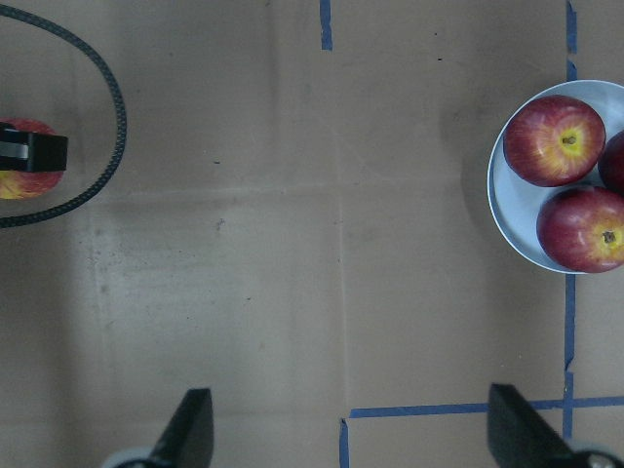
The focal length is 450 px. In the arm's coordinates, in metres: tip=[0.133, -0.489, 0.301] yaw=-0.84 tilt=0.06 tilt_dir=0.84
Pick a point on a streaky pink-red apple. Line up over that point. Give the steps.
Streaky pink-red apple: pixel (553, 140)
Where the gripper would land: (330, 279)
Gap right in the picture ~ 0.184 m
Gap up in the picture ~ 0.121 m
Picture right, in the arm's axes = (cos(yaw), sin(yaw)) = (cos(-0.84), sin(-0.84)) = (0.667, -0.745)
Picture up, in the arm's axes = (-sin(yaw), cos(yaw)) = (0.745, 0.667)
Move = gap right * picture right + gap up * picture up = 0.184 * (0.667, -0.745) + 0.121 * (0.745, 0.667) = (0.213, -0.056) m
Goal = tip + move = (0.133, -0.489) + (0.213, -0.056) = (0.346, -0.545) m
Distance to move = sqrt(0.213**2 + (-0.056)**2) = 0.220 m
Lined up before the move (within 0.02 m)? 0.220 >= 0.02, so no
